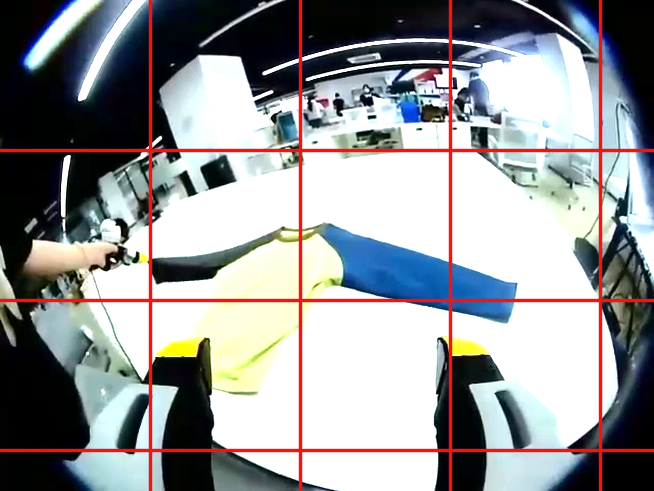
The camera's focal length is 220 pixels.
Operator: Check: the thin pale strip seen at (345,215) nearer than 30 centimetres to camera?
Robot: No.
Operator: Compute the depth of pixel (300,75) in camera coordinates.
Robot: 485.4 centimetres.
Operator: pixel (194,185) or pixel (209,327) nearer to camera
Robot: Pixel (209,327).
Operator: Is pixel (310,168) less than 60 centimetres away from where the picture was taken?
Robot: No.
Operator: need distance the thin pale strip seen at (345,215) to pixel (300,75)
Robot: 654.9 centimetres.
